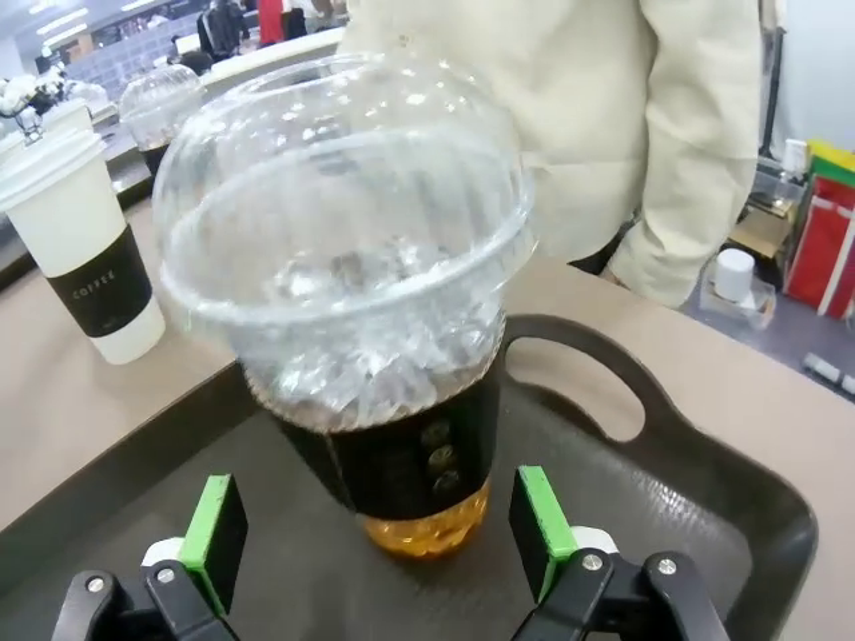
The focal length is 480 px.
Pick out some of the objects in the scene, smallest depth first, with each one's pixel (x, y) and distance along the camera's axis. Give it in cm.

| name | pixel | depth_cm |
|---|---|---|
| dark brown serving tray | [307, 572] | 19.0 |
| white cylindrical container | [58, 195] | 22.6 |
| clear plastic cup | [155, 106] | 35.6 |
| white cylindrical container | [71, 115] | 49.4 |
| white cylindrical container | [796, 158] | 138.8 |
| red bag | [820, 275] | 139.5 |
| white cylindrical container | [734, 275] | 145.9 |
| clear plastic cup | [95, 98] | 180.0 |

